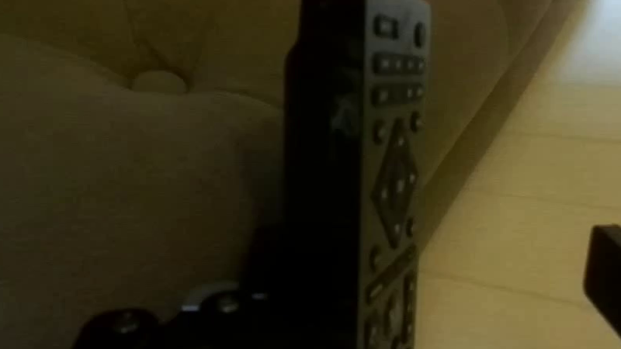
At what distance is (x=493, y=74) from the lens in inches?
11.87

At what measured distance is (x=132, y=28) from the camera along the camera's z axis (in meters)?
0.235

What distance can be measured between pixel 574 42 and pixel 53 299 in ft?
1.781

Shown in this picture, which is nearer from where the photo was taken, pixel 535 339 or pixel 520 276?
pixel 535 339

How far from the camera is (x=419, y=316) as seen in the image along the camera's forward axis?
0.319 meters

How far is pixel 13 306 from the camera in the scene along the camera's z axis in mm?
123

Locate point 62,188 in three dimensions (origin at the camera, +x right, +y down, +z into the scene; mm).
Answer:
(-62, 4, 145)

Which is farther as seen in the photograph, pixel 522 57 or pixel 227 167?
pixel 522 57

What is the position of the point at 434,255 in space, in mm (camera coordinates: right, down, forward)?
(77, 51, 353)

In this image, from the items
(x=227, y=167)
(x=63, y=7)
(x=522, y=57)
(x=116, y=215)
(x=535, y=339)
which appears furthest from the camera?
(x=522, y=57)

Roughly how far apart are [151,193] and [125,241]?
0.016 m

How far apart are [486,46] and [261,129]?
157 mm

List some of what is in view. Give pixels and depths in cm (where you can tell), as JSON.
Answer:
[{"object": "sofa", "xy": [39, 188], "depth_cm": 14.4}, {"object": "slim black remote", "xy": [366, 180]}]

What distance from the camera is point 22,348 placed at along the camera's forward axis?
0.389 feet

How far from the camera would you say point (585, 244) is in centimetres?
33.4

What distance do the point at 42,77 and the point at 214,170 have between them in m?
0.068

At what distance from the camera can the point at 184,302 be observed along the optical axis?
0.419 ft

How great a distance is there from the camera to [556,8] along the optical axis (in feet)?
1.840
